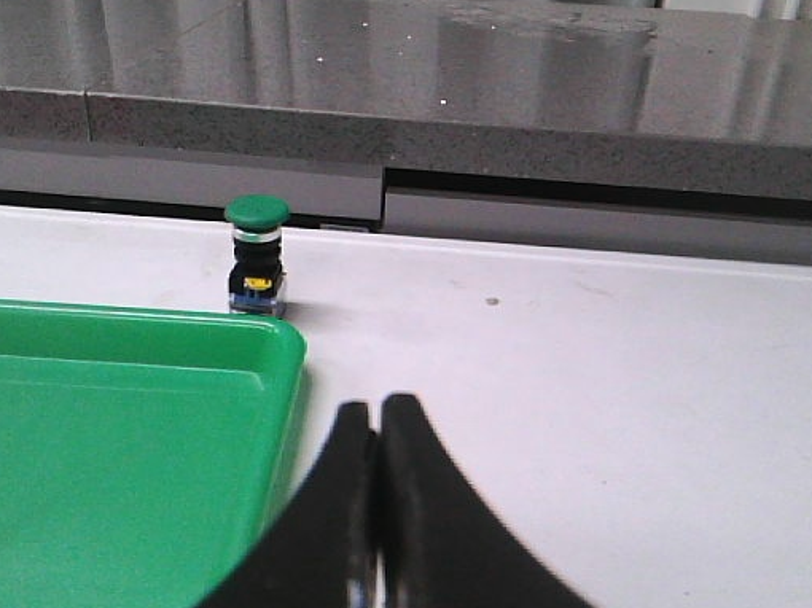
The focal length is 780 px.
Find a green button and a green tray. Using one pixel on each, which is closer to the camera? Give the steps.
Green button: pixel (255, 210), depth ≈ 45.5 cm
Green tray: pixel (78, 462), depth ≈ 37.4 cm
Comparison: 37.4 < 45.5
Closer: green tray
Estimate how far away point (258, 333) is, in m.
0.44
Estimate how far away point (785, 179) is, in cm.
55.5
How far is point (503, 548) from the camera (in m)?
0.07
